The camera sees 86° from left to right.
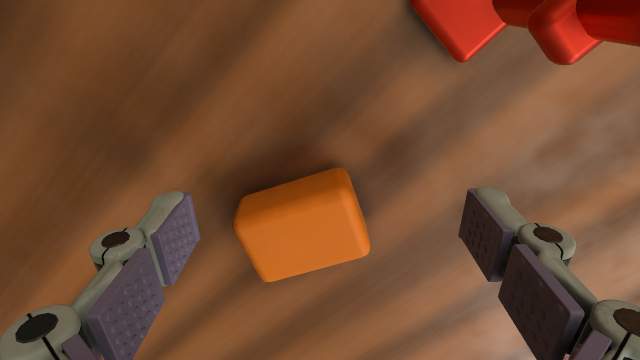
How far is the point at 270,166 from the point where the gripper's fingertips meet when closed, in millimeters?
39

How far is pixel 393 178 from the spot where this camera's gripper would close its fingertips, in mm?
42

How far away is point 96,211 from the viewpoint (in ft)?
0.561

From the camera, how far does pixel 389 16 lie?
0.131 metres

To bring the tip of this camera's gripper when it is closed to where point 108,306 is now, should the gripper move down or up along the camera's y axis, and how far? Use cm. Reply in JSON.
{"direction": "down", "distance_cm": 1.8}

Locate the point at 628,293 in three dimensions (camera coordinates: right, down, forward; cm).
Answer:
(17.9, 6.6, 20.1)

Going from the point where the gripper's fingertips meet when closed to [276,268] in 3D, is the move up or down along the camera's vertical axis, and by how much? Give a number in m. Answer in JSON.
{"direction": "down", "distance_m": 0.026}

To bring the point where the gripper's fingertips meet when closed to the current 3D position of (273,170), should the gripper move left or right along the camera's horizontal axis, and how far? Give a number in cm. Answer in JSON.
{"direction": "left", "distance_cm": 2.5}

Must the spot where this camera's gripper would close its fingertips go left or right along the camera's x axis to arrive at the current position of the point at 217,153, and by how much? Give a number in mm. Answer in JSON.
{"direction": "left", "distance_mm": 50}

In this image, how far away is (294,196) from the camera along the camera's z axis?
0.146 meters

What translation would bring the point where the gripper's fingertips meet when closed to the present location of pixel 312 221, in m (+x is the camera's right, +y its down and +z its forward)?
(-0.007, 0.004, 0.004)

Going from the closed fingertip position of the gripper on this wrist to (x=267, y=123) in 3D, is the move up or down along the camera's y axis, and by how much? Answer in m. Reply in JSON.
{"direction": "up", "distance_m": 0.038}

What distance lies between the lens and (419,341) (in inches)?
8.63

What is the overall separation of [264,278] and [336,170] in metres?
0.059

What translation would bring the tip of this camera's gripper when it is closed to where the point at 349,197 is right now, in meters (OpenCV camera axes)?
(0.008, -0.006, 0.001)

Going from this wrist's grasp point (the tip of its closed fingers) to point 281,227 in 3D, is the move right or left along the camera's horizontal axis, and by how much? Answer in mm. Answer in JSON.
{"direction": "left", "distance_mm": 20}

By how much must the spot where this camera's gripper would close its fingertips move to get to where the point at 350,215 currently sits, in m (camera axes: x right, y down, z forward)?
(0.009, 0.001, 0.003)

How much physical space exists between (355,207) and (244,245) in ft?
0.166

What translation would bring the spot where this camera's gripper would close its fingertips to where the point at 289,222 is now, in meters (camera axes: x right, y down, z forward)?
(-0.016, 0.004, 0.004)

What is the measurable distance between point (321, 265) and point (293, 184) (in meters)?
0.038
